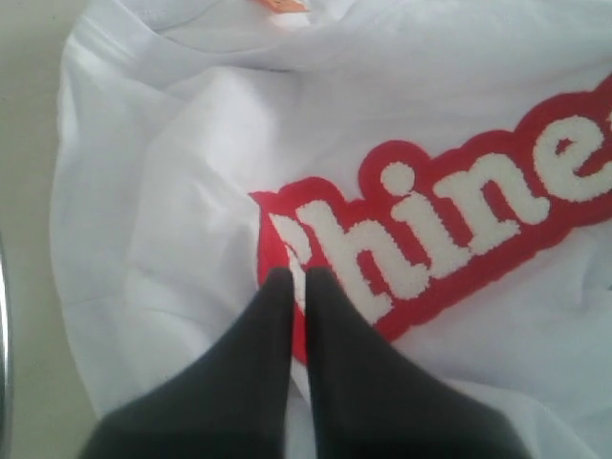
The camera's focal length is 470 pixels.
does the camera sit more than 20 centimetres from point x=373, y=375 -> nope
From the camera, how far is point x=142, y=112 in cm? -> Maybe 23.4 centimetres.
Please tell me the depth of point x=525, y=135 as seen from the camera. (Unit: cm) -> About 24.4 centimetres.
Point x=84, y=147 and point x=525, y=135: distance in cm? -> ~22.1 centimetres
